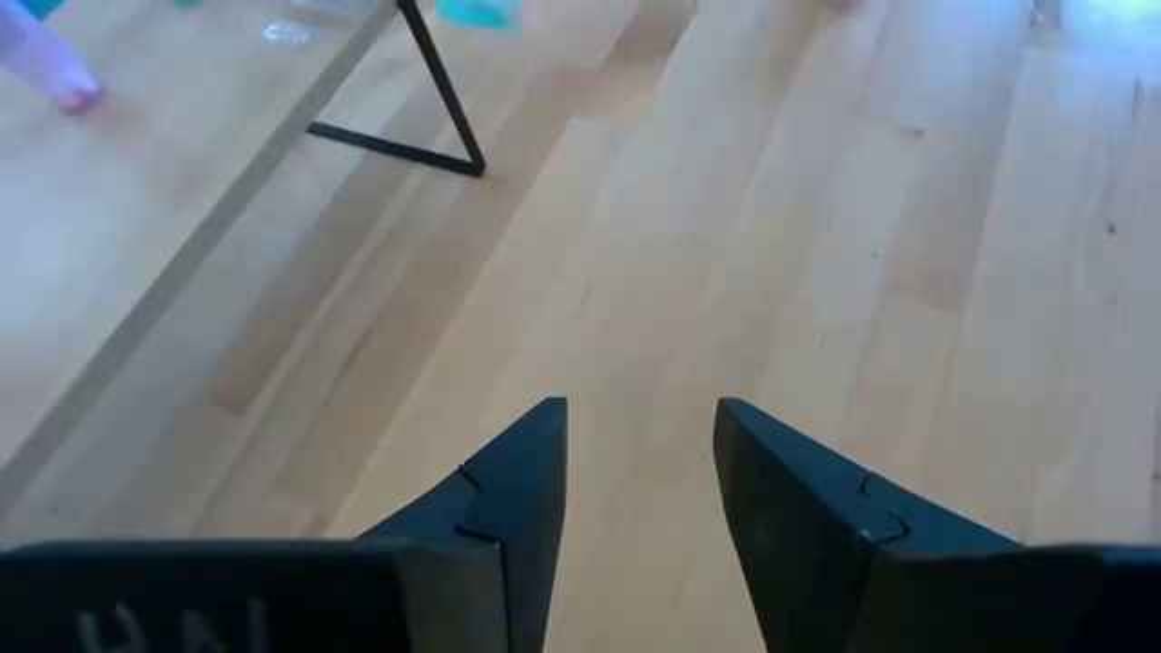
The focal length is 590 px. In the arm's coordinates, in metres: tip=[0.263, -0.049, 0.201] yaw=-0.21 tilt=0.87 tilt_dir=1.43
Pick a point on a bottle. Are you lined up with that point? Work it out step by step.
Bottle: pixel (39, 55)
Spot straight below the gripper: (644, 578)
Error right in the image ≈ -0.264 m
Error up in the image ≈ 0.204 m
Image right, in the arm's axes = (cos(yaw), sin(yaw)) = (cos(-0.21), sin(-0.21)) = (0.978, -0.208)
Image up, in the arm's axes = (-sin(yaw), cos(yaw)) = (0.208, 0.978)
Move = error right × image right + error up × image up = -0.264 × (0.978, -0.208) + 0.204 × (0.208, 0.978) = (-0.216, 0.254) m
New position = tip + move = (0.263, -0.049) + (-0.216, 0.254) = (0.047, 0.205) m
Distance to move = √((-0.216)² + 0.254²) = 0.333 m
Lined up (within 0.02 m)? 0.333 ≥ 0.02, so no
